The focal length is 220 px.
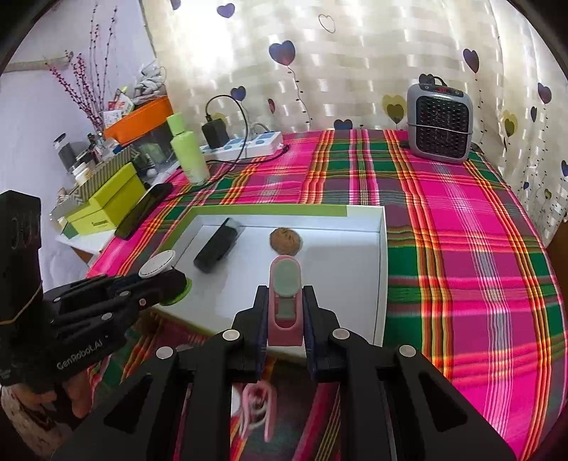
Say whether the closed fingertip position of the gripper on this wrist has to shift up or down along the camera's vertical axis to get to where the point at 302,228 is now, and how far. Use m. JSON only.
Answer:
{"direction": "up", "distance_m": 0.047}

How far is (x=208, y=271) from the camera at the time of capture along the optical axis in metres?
0.23

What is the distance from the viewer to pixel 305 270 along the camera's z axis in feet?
0.68

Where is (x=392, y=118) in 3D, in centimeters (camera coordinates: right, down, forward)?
(26.6, -29.0, 42.6)

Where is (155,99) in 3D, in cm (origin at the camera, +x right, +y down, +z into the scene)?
(-34.7, -37.8, 43.2)

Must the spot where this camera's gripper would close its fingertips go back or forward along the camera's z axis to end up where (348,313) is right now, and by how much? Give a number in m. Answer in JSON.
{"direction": "forward", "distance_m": 0.038}

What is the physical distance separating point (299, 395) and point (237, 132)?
637 millimetres

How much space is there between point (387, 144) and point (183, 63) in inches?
22.93

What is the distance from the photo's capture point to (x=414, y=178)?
10.63 inches

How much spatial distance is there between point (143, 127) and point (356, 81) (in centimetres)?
55.5

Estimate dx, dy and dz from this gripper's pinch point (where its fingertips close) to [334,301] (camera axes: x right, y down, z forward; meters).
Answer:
(0.044, 0.018, 0.049)

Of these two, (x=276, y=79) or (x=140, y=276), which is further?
(x=276, y=79)

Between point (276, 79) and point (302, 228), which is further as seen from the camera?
point (276, 79)

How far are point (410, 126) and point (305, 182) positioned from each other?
0.684 ft

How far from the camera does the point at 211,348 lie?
0.07 meters

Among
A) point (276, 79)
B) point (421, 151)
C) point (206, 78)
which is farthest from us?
point (206, 78)

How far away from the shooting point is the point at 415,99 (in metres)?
0.24

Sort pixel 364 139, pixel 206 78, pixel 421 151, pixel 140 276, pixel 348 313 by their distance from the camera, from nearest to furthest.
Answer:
pixel 140 276
pixel 348 313
pixel 421 151
pixel 364 139
pixel 206 78

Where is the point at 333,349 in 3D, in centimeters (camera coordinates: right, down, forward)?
(1.9, 4.2, 7.3)

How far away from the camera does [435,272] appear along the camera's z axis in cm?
16.7

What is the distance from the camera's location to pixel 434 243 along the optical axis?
0.19m

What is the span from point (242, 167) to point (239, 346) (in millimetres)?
389

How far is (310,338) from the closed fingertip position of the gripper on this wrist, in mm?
49

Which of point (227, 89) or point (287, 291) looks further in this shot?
point (227, 89)

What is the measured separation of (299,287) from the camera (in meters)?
0.11

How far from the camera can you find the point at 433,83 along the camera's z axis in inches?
11.90

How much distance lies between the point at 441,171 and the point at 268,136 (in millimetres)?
351
